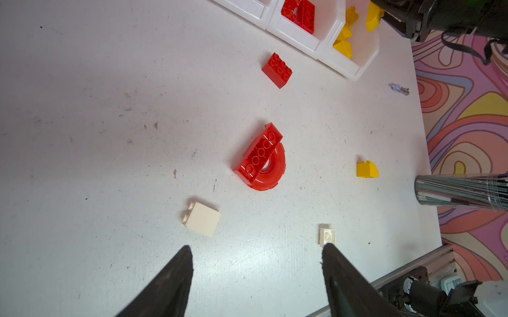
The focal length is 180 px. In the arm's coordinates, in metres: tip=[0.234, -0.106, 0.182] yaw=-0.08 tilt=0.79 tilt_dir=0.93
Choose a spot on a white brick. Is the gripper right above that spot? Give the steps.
White brick: pixel (203, 223)
Going straight down, the gripper lands at: (198, 218)
Offset right in the picture ≈ 0.007 m
Offset up in the picture ≈ -0.006 m
Picture right, in the arm's axes = (cos(yaw), sin(yaw)) = (cos(-0.08), sin(-0.08)) = (0.997, -0.080)
Picture up, in the arm's axes = (-sin(yaw), cos(yaw)) = (0.080, 0.997)
Move = offset right × picture right + offset up × picture up = 0.007 × (0.997, -0.080) + (-0.006) × (0.080, 0.997) = (0.006, -0.007) m
New position = tip + move = (0.234, -0.106) + (0.006, -0.007) = (0.240, -0.113) m
Length of the move = √(0.006² + (-0.007)²) = 0.009 m
Lined up (within 0.02 m)? 0.009 < 0.02, so yes
